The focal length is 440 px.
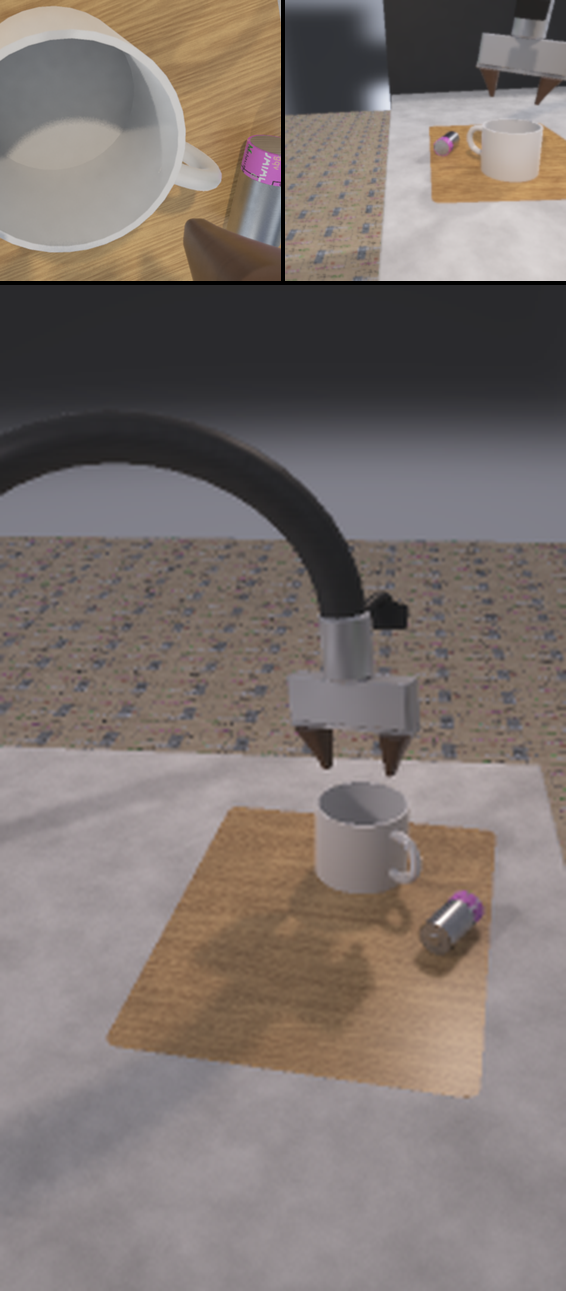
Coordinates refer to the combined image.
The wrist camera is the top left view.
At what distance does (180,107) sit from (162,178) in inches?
1.30

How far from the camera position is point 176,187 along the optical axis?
274 millimetres

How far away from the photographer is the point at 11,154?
233mm

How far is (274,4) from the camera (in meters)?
0.244

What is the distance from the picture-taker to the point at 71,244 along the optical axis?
0.593 feet

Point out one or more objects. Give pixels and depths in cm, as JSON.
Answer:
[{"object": "mug", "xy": [66, 134], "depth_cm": 23.7}, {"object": "battery", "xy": [266, 188], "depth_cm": 25.2}]

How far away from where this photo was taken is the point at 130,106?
0.789 feet

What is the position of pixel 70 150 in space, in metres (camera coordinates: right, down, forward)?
(-0.039, 0.005, 0.241)

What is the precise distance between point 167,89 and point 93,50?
0.074 metres

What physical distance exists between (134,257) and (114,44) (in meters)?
0.174

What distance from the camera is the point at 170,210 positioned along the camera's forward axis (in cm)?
27.9

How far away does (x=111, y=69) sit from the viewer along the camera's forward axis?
23.0 cm

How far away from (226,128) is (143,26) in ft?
0.264

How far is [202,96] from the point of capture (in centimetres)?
25.4

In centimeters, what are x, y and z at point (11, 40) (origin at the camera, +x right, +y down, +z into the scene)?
(-4.4, -3.4, 14.7)
